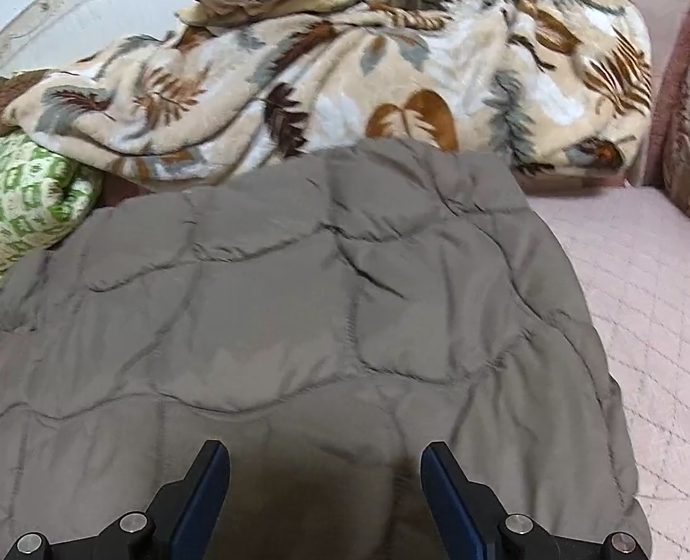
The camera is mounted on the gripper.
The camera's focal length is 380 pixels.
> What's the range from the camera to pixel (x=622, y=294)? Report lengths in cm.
Pixel (x=622, y=294) sits about 28.0 centimetres away.
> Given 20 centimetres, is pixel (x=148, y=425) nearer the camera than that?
Yes
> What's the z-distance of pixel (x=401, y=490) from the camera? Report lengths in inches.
4.9 inches, roughly.
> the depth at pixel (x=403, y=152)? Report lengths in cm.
Approximately 24.5 centimetres.
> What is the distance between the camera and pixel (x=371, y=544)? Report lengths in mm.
Looks like 109 millimetres.
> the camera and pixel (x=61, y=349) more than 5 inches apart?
Yes
